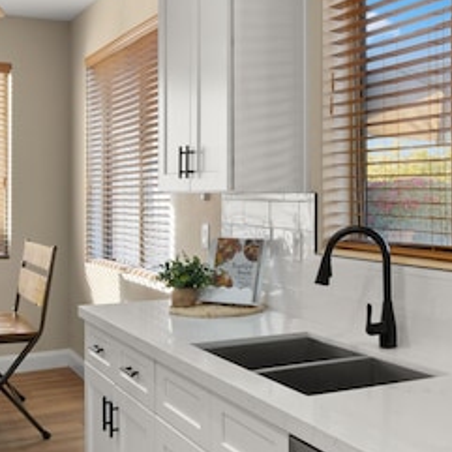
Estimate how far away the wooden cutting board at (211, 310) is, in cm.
261.7
